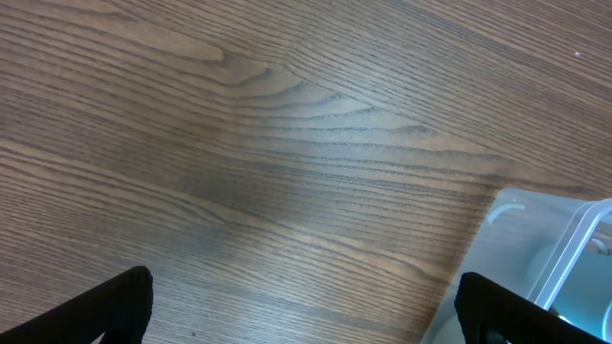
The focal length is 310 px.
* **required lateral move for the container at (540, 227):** Right
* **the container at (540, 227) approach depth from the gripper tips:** 7.1 inches
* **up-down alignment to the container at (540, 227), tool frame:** Down 4.4 inches
